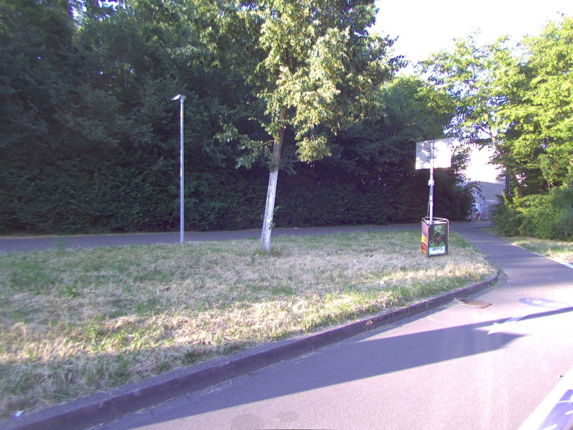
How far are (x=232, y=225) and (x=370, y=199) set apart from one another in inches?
415

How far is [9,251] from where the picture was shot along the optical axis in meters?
8.98

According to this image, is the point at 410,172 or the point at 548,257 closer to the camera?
the point at 548,257

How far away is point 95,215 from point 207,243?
6.93m

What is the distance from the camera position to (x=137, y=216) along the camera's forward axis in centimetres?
1504

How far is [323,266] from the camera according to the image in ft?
24.8

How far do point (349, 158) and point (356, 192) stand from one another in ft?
8.53

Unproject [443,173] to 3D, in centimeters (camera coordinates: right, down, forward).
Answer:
(1187, -304, 2656)

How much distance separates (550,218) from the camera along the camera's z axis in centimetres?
1600

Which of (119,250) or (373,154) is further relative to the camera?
(373,154)

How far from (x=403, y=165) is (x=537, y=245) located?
1312 centimetres

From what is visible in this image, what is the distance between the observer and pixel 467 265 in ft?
27.6

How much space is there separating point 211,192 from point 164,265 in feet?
34.2

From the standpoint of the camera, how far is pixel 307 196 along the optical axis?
20.7m

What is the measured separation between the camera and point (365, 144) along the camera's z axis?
21.5m

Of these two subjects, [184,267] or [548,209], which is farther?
[548,209]

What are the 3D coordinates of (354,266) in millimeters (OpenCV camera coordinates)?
(1519, 1100, 7919)

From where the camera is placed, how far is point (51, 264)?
6.69 meters

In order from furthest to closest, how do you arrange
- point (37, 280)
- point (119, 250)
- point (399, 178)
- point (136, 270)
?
point (399, 178), point (119, 250), point (136, 270), point (37, 280)

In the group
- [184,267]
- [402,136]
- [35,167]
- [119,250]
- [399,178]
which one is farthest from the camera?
[399,178]

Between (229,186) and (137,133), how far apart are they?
5018mm

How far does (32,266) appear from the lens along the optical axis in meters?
6.32

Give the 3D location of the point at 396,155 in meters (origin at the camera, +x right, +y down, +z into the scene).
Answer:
(8.22, -4.27, 26.33)
